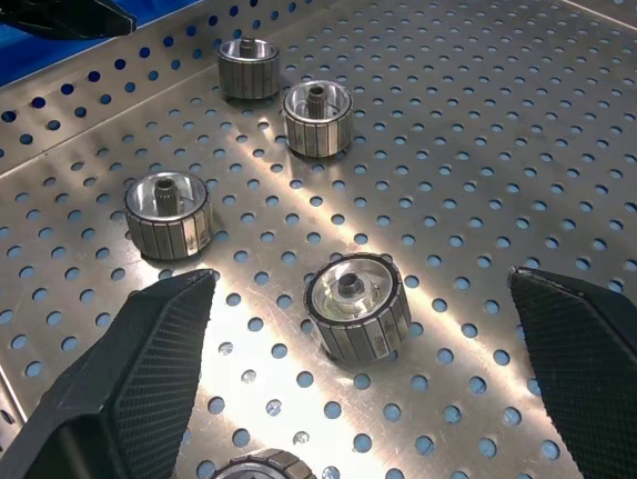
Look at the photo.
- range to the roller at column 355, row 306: 16.5 centimetres.
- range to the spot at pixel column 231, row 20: 29.5 centimetres.
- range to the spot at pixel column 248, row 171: 24.9 centimetres.
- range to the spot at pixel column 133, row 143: 26.3 centimetres.
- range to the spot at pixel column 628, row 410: 6.6 centimetres.
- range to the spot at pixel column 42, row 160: 25.5 centimetres.
